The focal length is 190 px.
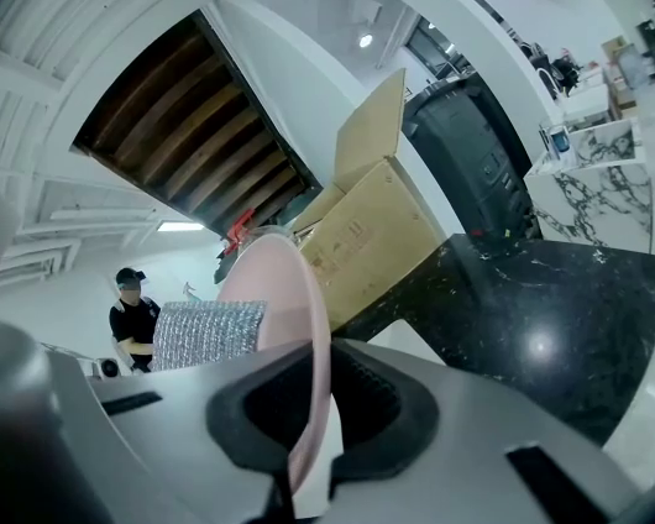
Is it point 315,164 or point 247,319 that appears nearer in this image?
point 247,319

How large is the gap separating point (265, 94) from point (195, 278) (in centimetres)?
304.8

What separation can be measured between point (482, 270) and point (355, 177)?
0.532 metres

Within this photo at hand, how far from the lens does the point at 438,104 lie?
2.019 feet

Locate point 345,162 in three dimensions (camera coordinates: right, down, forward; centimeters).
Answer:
(7.4, -41.8, 71.8)

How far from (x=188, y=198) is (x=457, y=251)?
2.287m

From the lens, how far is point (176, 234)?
9.886 feet

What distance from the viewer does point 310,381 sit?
0.095 metres

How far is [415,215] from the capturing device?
1.463 feet

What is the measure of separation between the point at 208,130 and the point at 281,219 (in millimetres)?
1070

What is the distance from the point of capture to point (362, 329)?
0.448m

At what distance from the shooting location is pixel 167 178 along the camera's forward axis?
1372mm

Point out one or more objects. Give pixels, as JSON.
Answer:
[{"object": "plate", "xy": [292, 283]}]

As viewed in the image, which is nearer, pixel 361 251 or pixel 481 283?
pixel 481 283

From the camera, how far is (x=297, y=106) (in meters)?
1.040

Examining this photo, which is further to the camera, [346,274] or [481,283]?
[346,274]

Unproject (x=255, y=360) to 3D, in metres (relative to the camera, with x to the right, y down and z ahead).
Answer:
(-0.033, 0.045, 0.078)

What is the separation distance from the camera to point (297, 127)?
139.9 cm
